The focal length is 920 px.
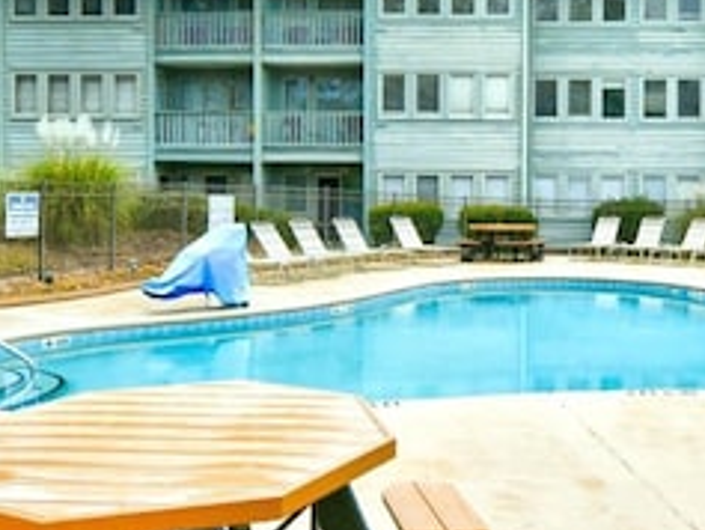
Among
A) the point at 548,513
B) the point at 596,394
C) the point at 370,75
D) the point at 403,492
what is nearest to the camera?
the point at 403,492

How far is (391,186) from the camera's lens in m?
25.3

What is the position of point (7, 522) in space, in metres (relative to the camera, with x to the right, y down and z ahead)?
(-0.82, 0.62, 2.46)

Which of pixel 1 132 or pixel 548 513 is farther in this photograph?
pixel 1 132

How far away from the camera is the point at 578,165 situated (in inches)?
969

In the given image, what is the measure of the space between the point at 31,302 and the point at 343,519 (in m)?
11.4

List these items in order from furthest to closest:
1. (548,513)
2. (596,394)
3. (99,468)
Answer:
(596,394) → (548,513) → (99,468)

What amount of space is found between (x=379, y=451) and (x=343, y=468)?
0.76 ft

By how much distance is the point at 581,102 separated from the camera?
24.5 meters

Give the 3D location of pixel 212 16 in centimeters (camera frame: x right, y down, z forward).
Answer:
(-380, -701, 2640)

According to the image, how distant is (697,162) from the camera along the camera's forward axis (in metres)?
23.9

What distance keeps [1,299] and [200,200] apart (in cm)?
624

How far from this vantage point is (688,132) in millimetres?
23949

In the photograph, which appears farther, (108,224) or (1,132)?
(1,132)

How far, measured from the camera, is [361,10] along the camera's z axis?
88.2ft

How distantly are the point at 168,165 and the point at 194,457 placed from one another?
25451mm

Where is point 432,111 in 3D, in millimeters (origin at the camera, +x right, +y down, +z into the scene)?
(2248, -4198, 24887)

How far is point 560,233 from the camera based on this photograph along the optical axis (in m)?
24.4

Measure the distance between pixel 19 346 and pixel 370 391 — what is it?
13.2 feet

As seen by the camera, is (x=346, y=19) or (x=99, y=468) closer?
(x=99, y=468)

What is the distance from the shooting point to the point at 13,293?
47.5ft

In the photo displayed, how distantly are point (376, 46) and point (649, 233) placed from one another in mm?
9051

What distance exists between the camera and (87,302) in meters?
14.0
